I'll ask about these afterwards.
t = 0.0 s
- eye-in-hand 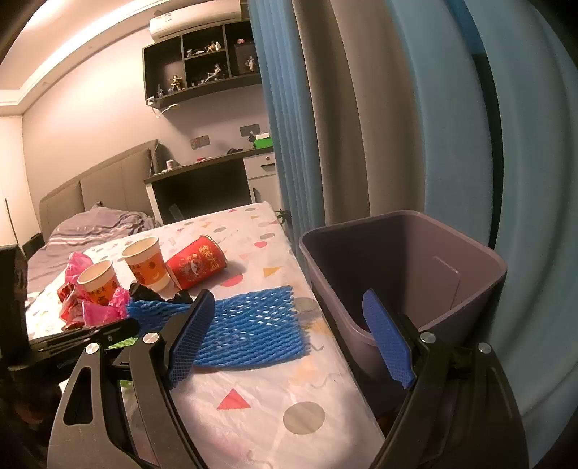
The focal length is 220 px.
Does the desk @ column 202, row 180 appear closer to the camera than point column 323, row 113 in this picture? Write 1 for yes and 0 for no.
0
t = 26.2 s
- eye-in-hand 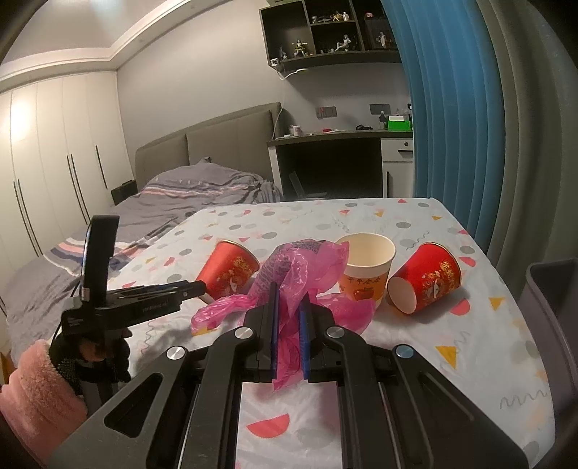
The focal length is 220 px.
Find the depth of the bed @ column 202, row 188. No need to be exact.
roughly 157 cm
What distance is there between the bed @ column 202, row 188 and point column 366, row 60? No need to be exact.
roughly 167 cm
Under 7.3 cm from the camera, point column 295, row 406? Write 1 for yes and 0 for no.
0
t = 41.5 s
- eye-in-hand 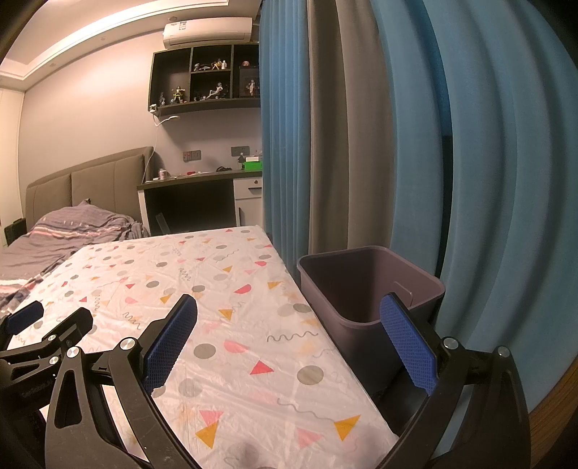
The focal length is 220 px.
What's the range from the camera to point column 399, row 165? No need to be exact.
roughly 42 cm
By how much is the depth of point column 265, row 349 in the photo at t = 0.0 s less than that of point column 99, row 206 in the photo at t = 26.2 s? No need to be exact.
183 cm
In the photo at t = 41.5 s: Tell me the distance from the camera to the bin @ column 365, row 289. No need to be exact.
roughly 54 cm
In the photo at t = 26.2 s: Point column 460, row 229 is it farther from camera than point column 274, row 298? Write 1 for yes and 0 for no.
1
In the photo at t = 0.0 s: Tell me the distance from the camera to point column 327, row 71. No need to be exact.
roughly 38 cm
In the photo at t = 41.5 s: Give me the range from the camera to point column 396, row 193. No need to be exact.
roughly 45 cm
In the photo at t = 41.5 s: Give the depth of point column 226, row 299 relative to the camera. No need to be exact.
roughly 39 cm
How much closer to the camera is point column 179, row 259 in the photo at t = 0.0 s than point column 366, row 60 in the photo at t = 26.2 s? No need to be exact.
97 cm
